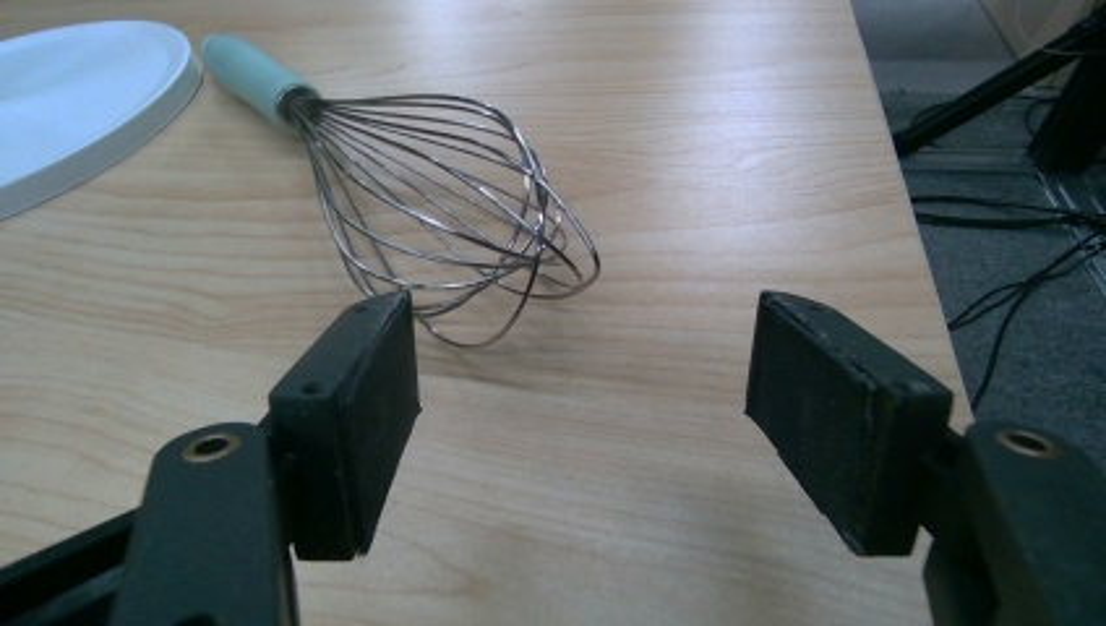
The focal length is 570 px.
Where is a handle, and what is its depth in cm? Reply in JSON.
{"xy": [243, 69], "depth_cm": 25.2}
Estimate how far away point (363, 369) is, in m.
0.075
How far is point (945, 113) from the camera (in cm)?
135.6
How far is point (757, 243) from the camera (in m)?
0.174
